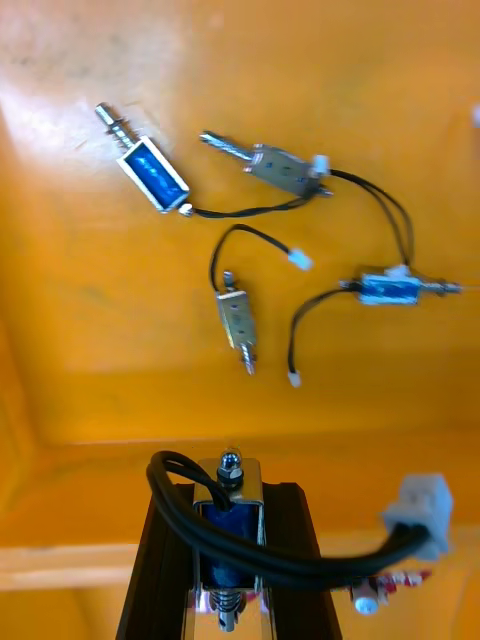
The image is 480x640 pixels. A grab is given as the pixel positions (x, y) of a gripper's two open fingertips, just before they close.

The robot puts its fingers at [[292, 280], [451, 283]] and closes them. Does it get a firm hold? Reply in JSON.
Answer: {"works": false, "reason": "blocked"}

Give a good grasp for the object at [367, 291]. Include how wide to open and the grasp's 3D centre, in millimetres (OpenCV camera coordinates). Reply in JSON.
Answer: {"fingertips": [[367, 316], [379, 237]], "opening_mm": 42, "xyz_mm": [72, -16, 198]}

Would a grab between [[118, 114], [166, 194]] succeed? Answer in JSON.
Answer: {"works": false, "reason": "too_narrow"}

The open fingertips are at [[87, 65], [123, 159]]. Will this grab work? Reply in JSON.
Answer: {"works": false, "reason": "finger_hits_object"}

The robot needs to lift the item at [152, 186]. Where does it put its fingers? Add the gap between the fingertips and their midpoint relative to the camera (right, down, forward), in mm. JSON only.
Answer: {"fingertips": [[112, 184], [175, 126]], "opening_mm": 39, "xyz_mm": [-39, -69, 176]}

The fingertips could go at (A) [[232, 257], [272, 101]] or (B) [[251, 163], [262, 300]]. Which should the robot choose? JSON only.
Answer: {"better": "A", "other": "finger_hits_object"}

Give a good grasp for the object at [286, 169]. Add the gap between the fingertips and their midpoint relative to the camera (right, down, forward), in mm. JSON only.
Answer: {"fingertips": [[246, 243], [269, 116]], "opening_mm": 56, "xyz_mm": [12, -58, 180]}

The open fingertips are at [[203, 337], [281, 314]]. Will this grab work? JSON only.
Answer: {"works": true}

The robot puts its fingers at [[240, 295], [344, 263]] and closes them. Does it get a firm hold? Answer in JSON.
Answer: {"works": false, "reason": "finger_hits_object"}

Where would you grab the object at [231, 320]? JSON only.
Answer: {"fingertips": [[207, 333], [275, 317]]}

